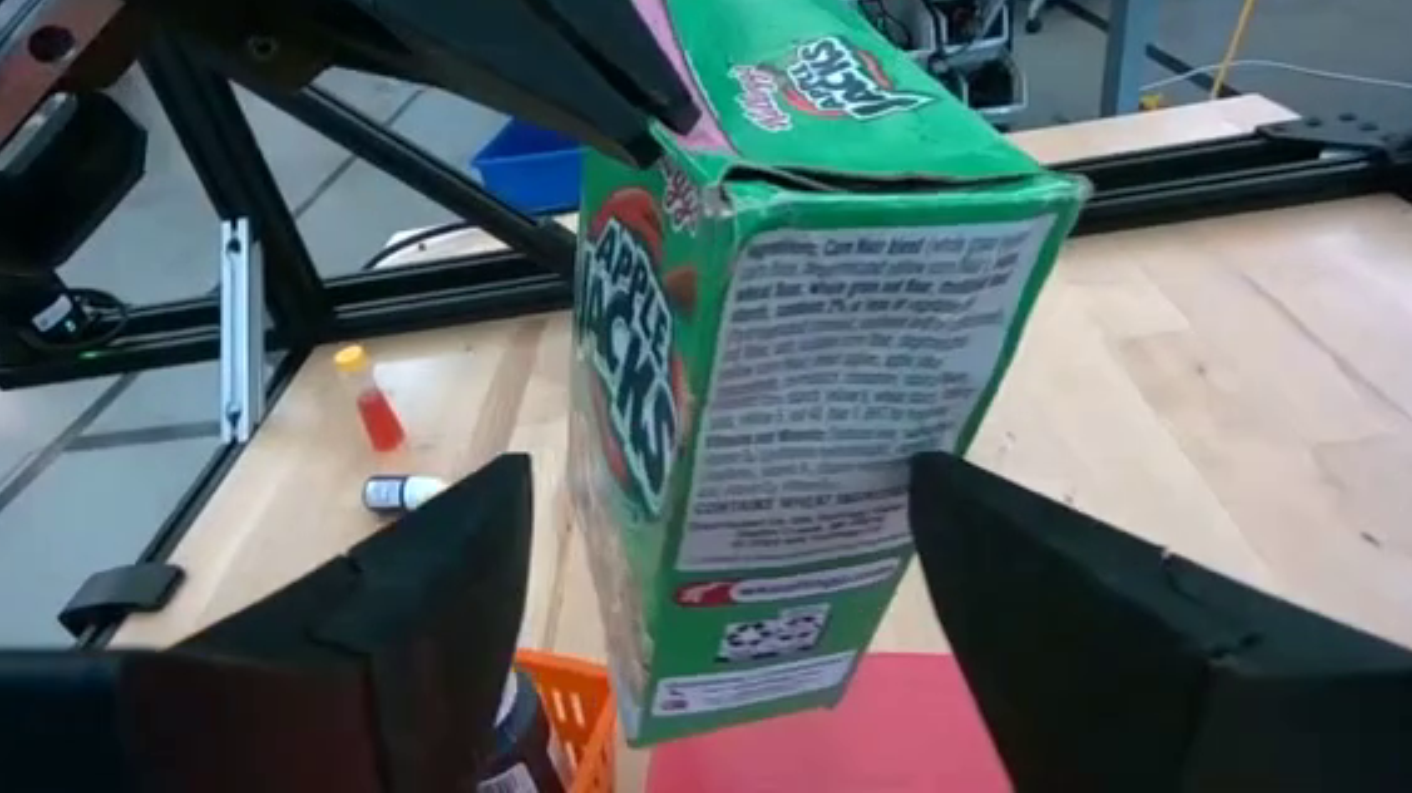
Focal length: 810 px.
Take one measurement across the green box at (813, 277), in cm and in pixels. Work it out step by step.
Real size ≈ 11.9 cm
Endpoints: (718, 725), (868, 23)
Apparent size = √((868 - 718)² + (725 - 23)²) = 718 px
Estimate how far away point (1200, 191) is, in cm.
50.2
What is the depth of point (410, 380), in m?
0.545
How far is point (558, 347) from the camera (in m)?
0.544
